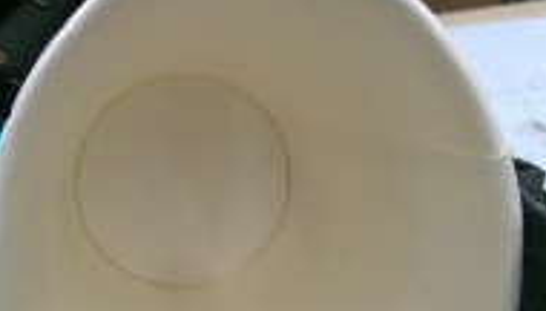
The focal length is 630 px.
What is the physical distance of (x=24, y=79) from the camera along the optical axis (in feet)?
0.461

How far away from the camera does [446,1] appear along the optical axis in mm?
2094

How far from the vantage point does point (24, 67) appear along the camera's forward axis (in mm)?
142

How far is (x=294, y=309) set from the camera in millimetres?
114
